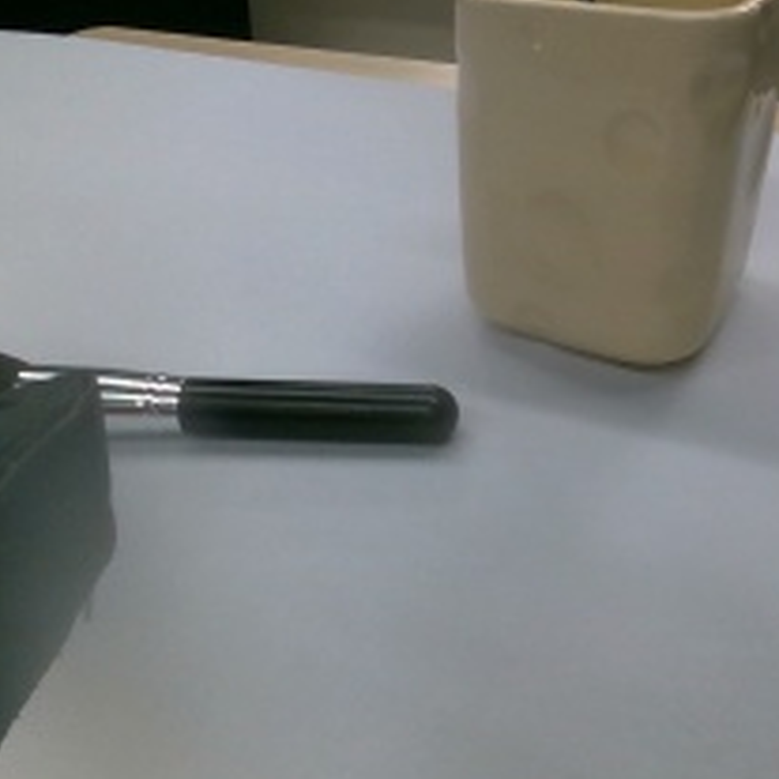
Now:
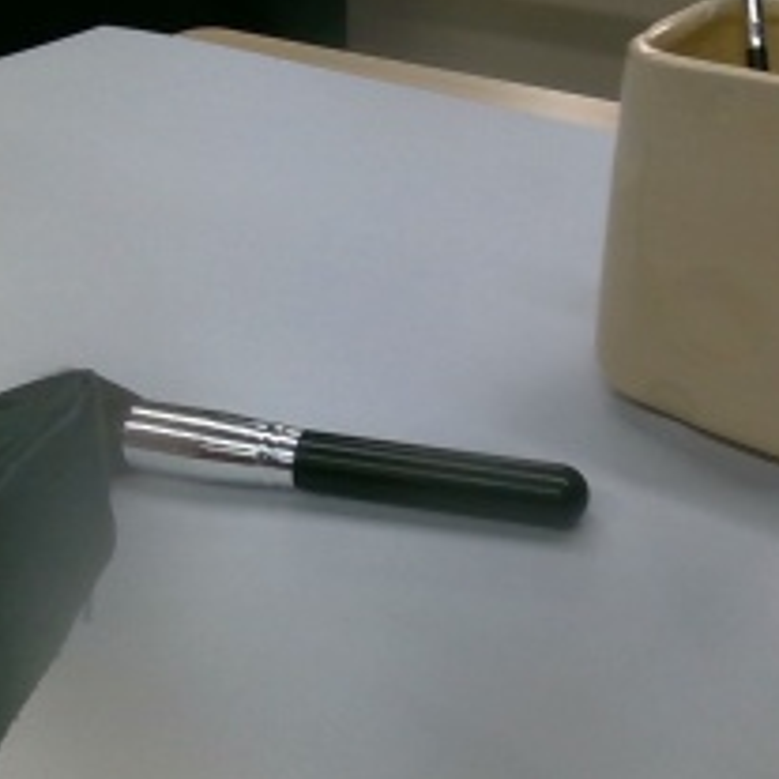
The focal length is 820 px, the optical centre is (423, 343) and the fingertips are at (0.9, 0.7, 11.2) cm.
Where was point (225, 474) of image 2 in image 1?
[115, 426]
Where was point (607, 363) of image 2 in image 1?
[475, 294]
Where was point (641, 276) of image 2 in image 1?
[491, 205]
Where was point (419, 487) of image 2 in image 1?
[298, 419]
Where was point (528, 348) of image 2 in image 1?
[407, 290]
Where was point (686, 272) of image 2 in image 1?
[528, 196]
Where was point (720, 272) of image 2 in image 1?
[557, 192]
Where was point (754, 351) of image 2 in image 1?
[595, 264]
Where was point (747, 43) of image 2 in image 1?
out of view
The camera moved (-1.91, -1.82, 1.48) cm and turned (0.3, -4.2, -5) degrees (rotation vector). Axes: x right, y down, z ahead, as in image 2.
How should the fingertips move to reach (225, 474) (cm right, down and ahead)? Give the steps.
In image 1: (115, 426)
Lens distortion: small
Without the rotation = (115, 426) rotated by (-0.3, 4.2, 5) degrees = (176, 404)
Parallax in y = 404 - 474 = -70 px
Pixels from centre = 404 - 343 = 61 px
Depth = (focal length * move down - pixels from centre * move ahead) / parallax = (820 * (-1.82) - 61 * 1.48) / (-70) = (-1492.4 - 90.28) / (-70) = -1582.68 / (-70) = 22.6 cm
Right of the camera = (x - centre x) * depth / focal length = (225 - 423) * 22.6 / 820 = -5.5 cm
Down from the camera = (y - centre y) * depth / focal length = (474 - 343) * 22.6 / 820 = 3.6 cm
Offset = (right, down, depth) - fingertips = (-5.5, 3.6, 22.6) - (0.9, 0.7, 11.2) = (-6.4, 2.9, 11.4) cm
Between the fingers? no
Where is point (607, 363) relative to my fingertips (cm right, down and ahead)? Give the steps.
In image 1: (475, 294)
Lens distortion: small
Without the rotation = (475, 294) rotated by (-0.3, 4.2, 5) degrees = (540, 305)
Parallax in x = 540 - 607 = -67 px
Pixels from centre = 540 - 423 = 117 px
Depth = (focal length * move right - pixels from centre * move ahead) / parallax = (820 * (-1.91) - 117 * 1.48) / (-67) = (-1566.2 - 173.16) / (-67) = -1739.36 / (-67) = 26.0 cm
Right of the camera = (x - centre x) * depth / focal length = (607 - 423) * 26.0 / 820 = 5.8 cm
Down from the camera = (y - centre y) * depth / focal length = (363 - 343) * 26.0 / 820 = 0.6 cm
Offset = (right, down, depth) - fingertips = (5.8, 0.6, 26.0) - (0.9, 0.7, 11.2) = (4.9, -0.1, 14.8) cm
Between the fingers? no
